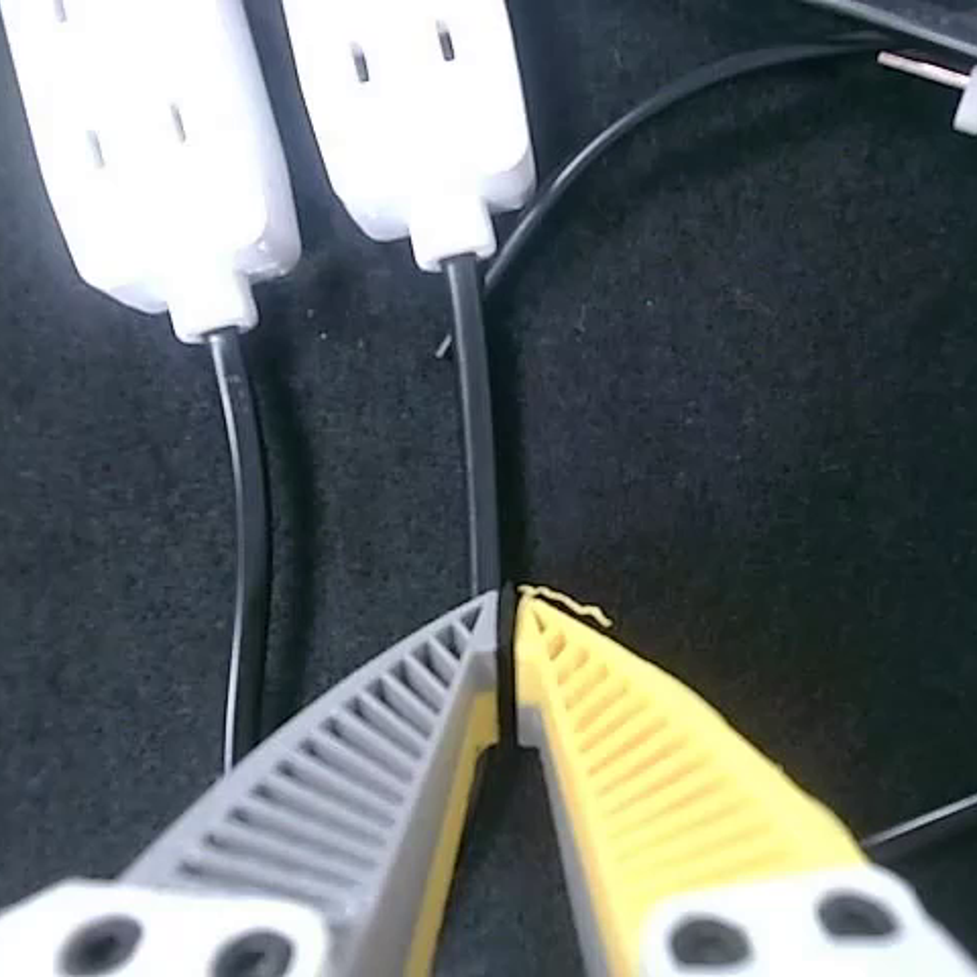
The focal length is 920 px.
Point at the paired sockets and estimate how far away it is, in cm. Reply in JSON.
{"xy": [420, 102], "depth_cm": 12.4}
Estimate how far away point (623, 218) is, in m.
0.141
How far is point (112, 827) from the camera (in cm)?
13.7
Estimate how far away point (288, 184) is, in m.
0.134
